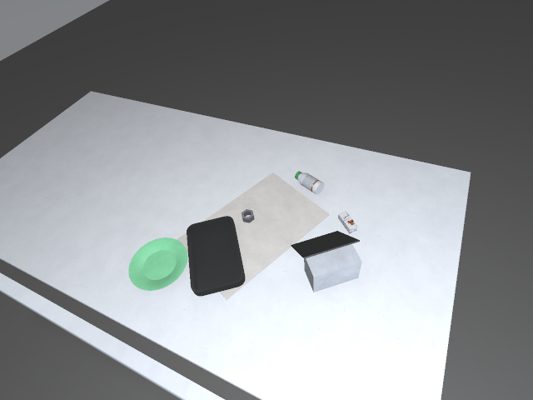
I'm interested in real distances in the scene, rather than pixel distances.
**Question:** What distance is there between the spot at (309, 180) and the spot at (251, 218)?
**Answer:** ~23.8 cm

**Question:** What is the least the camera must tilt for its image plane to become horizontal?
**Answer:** ~41°

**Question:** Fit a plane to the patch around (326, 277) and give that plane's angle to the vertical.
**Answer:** ~1°

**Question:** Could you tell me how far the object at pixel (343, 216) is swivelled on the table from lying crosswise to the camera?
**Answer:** ~68°

